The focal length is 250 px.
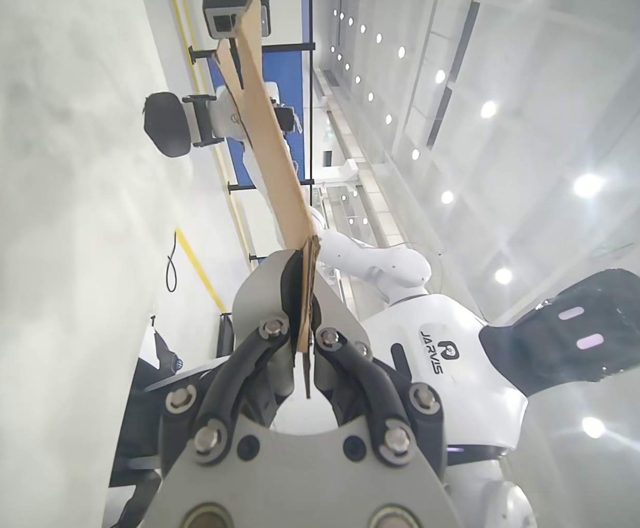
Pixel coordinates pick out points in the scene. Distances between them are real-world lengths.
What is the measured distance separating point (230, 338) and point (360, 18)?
674.7 cm

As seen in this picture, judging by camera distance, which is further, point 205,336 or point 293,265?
point 205,336

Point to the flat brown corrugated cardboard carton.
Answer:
(270, 139)

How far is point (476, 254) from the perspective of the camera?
3896 mm

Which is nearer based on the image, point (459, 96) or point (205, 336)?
point (205, 336)

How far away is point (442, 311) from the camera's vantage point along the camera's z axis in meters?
0.474

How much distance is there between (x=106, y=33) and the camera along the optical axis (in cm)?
29.0

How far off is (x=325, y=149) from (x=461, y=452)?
6.094 m

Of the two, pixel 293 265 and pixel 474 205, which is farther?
pixel 474 205

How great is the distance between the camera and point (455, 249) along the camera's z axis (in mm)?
4196

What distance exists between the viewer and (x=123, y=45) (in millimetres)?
329

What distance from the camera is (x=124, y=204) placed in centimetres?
33.1

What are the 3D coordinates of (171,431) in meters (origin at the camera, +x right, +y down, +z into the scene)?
(-0.040, 0.045, 0.061)

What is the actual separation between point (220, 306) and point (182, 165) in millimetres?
2328

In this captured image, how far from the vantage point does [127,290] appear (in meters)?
0.324

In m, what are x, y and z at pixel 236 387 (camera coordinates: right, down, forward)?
(-0.024, 0.036, 0.070)

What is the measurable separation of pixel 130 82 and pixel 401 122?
5.290 metres

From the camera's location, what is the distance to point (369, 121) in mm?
5675
